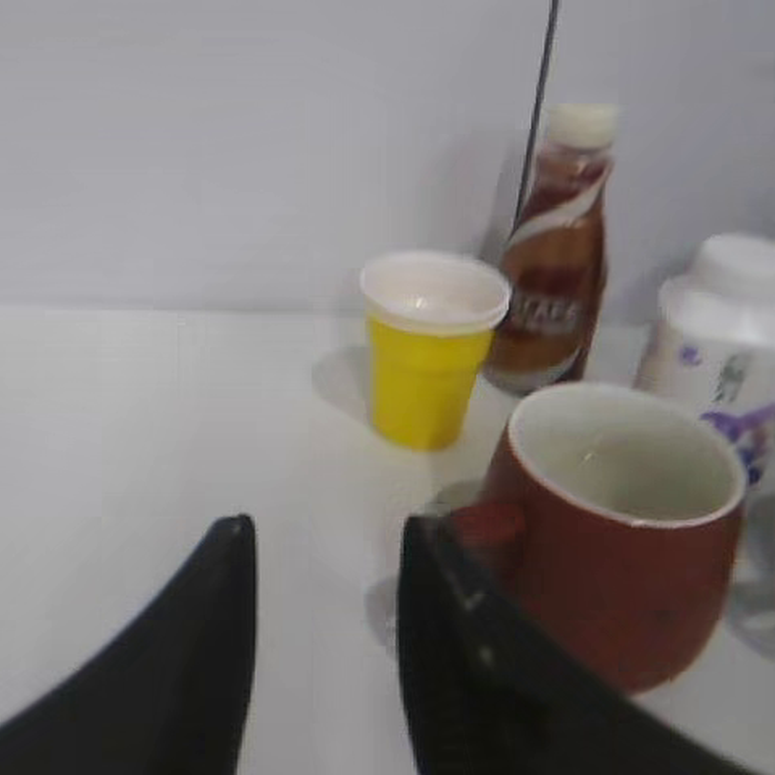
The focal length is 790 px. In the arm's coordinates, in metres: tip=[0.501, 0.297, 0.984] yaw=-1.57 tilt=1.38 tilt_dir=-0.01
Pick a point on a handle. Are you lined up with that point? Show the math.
Handle: at (490, 528)
Going straight down, the gripper lands: below the picture
Gap right in the picture ≈ 0.062 m
Gap up in the picture ≈ 0.112 m
Picture right, in the arm's axes = (cos(yaw), sin(yaw)) = (cos(-1.57), sin(-1.57)) = (0.001, -1.000)
Picture up, in the arm's axes = (-sin(yaw), cos(yaw)) = (1.000, 0.001)
Move = gap right * picture right + gap up * picture up = 0.062 * (0.001, -1.000) + 0.112 * (1.000, 0.001) = (0.112, -0.062) m
Target = tip + move = (0.501, 0.297) + (0.112, -0.062) = (0.613, 0.235) m
Distance to move = sqrt(0.112^2 + (-0.062)^2) = 0.128 m
Lined up (within 0.02 m)? 0.128 >= 0.02, so no
